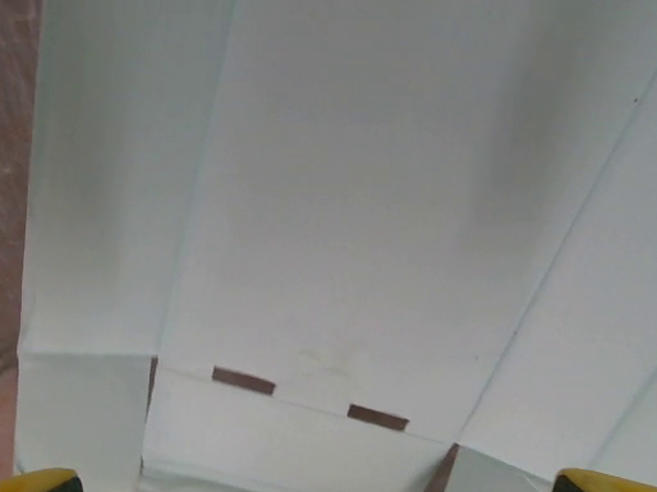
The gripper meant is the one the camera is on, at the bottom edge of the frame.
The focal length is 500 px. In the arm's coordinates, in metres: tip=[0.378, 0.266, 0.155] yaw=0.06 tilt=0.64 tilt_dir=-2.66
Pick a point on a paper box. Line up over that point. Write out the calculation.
Paper box: pixel (385, 217)
Going straight down, the gripper lands at: (523, 203)
Gap right in the picture ~ -0.029 m
Gap up in the picture ~ 0.010 m, after correcting for the viewing angle (in raw pixels, the point is below the landing spot)
Picture right, in the arm's axes = (cos(yaw), sin(yaw)) = (cos(0.06), sin(0.06)) = (0.998, 0.060)
Picture up, in the arm's axes = (-sin(yaw), cos(yaw)) = (-0.060, 0.998)
Move = gap right * picture right + gap up * picture up = -0.029 * (0.998, 0.060) + 0.010 * (-0.060, 0.998) = (-0.030, 0.008) m
Goal = tip + move = (0.378, 0.266) + (-0.030, 0.008) = (0.348, 0.274) m
Length of the move = sqrt((-0.030)**2 + 0.008**2) = 0.031 m
Already lined up (within 0.02 m)? 0.031 >= 0.02, so no
